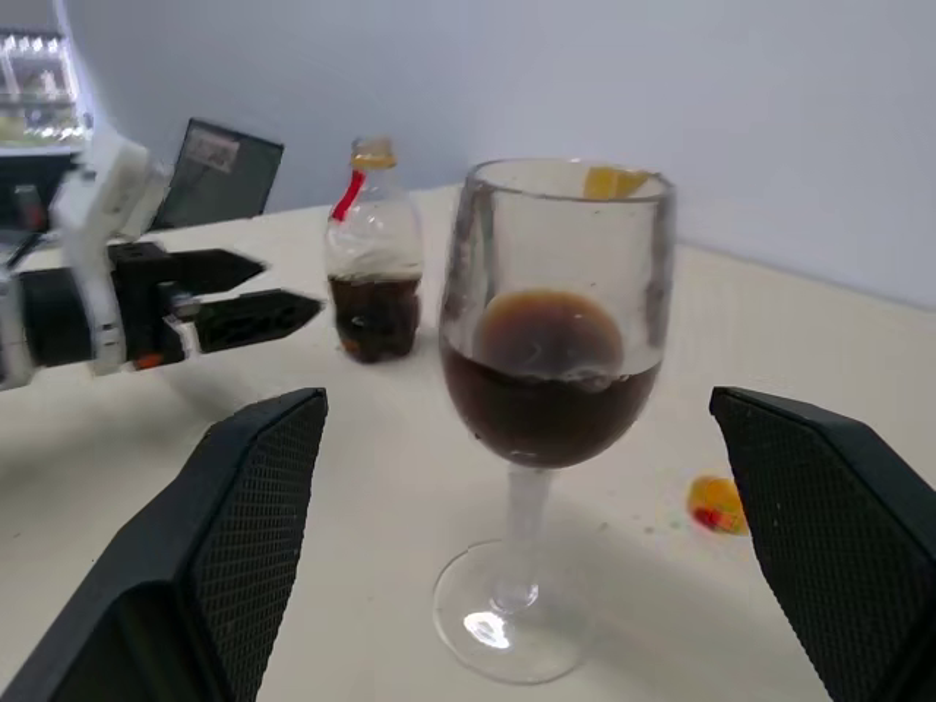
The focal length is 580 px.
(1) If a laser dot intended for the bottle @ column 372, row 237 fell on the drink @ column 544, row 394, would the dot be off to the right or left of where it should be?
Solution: Right
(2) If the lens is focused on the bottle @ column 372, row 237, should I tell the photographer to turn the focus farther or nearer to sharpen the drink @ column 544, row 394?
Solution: Nearer
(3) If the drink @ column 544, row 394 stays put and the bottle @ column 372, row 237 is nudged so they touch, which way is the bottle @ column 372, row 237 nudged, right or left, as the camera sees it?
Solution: Right
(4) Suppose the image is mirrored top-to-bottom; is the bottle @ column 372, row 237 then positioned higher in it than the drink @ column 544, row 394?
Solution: No
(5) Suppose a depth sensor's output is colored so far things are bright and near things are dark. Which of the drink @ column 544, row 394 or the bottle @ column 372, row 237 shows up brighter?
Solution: The bottle
